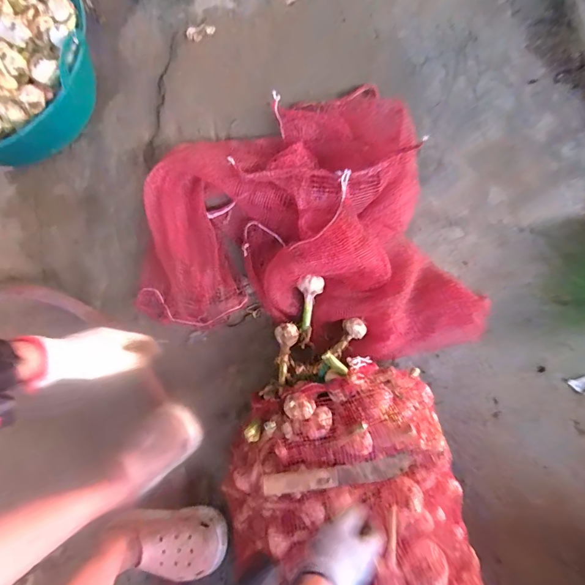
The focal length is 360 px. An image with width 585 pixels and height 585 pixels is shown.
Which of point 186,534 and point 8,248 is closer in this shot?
point 186,534

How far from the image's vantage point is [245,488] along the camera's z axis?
63.6 cm

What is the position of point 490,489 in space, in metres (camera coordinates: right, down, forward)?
(0.423, 0.422, 0.766)

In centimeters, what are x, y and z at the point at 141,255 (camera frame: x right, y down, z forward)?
(-36.5, -8.9, 86.2)

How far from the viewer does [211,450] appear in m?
0.875

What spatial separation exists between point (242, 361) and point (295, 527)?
0.355 meters

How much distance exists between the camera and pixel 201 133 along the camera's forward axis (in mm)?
904

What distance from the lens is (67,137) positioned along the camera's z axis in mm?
975

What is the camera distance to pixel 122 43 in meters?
1.003

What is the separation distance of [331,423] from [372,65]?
0.918 meters

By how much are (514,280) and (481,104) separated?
0.473 meters

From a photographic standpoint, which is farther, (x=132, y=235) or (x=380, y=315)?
(x=132, y=235)

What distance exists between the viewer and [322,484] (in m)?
0.562

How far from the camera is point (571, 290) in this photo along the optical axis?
836mm

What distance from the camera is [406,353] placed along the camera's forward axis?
0.793m

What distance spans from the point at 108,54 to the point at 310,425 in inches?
44.17

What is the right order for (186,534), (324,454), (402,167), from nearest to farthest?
(324,454)
(186,534)
(402,167)

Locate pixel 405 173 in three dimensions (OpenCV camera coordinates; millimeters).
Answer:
(247, -260, 783)

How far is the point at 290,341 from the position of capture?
773mm

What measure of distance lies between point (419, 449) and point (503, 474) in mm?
327

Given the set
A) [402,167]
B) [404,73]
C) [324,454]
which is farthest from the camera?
[404,73]

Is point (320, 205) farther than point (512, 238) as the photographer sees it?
No

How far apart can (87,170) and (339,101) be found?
0.683 m
